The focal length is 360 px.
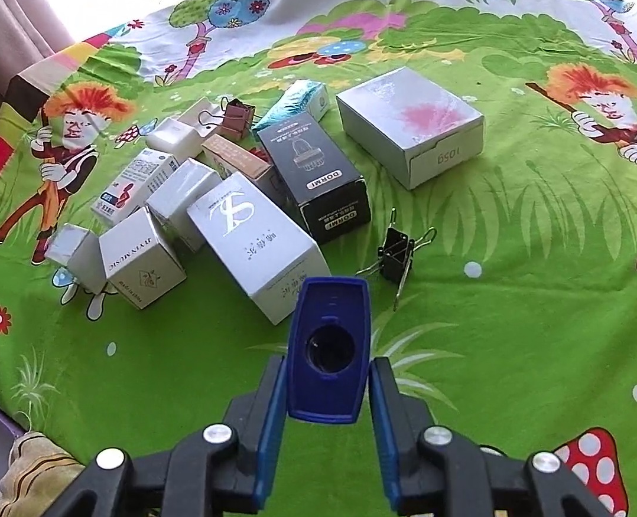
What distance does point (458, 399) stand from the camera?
15.3 cm

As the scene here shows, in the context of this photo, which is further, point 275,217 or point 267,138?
point 267,138

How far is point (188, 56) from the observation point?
446 mm

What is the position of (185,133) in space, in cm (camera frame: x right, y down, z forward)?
(-11.4, -10.7, 28.3)

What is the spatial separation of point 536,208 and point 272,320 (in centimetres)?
17.4

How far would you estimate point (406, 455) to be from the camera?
0.223 ft

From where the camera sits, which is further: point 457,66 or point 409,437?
point 457,66

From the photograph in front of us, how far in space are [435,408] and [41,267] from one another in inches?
14.05

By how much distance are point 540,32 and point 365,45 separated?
0.714ft

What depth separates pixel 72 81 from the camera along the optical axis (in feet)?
1.221

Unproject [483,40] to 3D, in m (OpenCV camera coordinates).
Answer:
(0.181, -0.246, 0.322)

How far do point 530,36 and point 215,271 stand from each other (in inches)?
16.47

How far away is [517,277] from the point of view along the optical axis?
0.585 feet

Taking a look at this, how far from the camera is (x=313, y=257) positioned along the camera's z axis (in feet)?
0.584

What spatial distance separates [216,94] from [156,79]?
0.152 metres

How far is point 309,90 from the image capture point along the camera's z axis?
271mm

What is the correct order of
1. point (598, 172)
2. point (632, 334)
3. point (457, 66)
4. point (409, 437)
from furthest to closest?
point (457, 66)
point (598, 172)
point (632, 334)
point (409, 437)

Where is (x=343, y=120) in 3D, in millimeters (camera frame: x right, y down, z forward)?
(18, -104, 259)

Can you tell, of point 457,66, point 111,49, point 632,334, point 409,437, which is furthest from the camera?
point 111,49

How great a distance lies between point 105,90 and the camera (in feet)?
1.313

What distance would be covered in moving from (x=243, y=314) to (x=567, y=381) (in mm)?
180

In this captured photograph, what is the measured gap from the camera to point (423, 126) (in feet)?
0.676

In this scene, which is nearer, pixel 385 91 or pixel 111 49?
pixel 385 91
